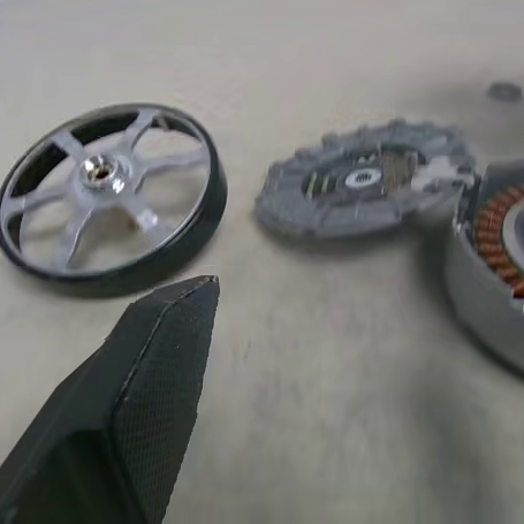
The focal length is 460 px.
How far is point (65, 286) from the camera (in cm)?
15.1
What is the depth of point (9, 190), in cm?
15.0
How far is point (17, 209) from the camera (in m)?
0.148
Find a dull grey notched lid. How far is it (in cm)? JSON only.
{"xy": [352, 184], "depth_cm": 16.9}
